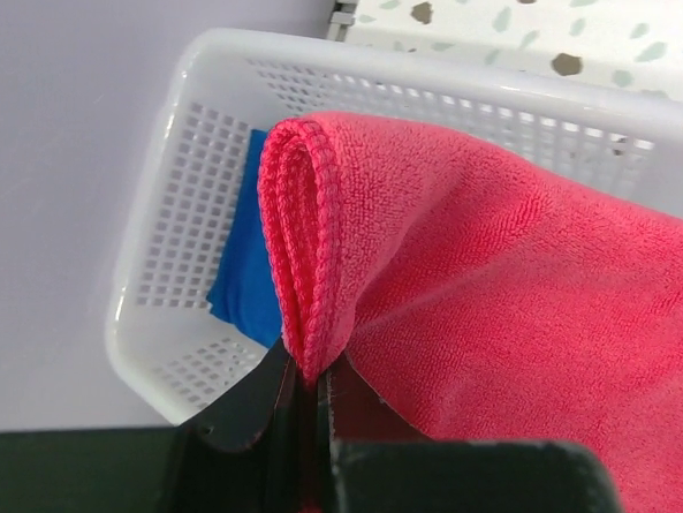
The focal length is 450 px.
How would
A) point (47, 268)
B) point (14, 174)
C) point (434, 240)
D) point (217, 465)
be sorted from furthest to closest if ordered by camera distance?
point (47, 268) > point (14, 174) > point (434, 240) > point (217, 465)

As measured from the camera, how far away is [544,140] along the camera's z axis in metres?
0.232

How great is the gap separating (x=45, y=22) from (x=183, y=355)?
0.242 metres

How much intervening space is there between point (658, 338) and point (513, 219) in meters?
0.087

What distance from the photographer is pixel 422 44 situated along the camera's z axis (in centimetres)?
34.3

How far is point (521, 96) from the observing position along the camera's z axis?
0.689 feet

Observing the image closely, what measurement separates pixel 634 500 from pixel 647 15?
27.2 centimetres

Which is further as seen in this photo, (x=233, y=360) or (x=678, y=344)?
(x=233, y=360)

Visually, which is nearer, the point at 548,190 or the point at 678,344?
the point at 548,190

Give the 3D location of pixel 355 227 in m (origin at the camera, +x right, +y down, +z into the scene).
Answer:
(0.003, -0.007, 0.102)

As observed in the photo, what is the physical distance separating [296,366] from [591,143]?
0.187 m

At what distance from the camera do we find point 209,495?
3.9cm

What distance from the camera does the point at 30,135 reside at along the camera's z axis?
0.266m

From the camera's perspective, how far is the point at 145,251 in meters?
0.338

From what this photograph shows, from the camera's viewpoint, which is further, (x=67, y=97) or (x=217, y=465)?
(x=67, y=97)

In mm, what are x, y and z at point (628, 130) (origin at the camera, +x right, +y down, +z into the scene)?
(123, -54, 191)

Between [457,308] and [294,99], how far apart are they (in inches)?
9.34

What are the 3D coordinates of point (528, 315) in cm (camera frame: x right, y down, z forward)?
(7.0, 2.2, 16.8)

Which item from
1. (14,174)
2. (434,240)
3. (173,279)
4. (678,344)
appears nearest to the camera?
(434,240)

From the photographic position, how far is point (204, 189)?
35.7cm

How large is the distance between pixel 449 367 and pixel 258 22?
33.1cm

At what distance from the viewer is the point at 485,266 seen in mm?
156

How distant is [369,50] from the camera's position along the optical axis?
249 millimetres
